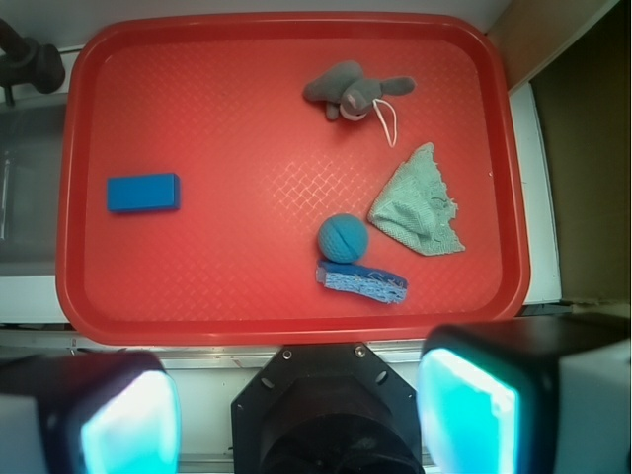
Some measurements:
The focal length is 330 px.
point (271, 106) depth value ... 0.29 m
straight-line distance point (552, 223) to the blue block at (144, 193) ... 0.37 m
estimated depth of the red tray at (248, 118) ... 0.29 m
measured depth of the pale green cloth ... 0.27 m
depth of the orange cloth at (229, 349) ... No orange cloth in this image
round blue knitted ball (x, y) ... (343, 238)
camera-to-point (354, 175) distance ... 0.29 m
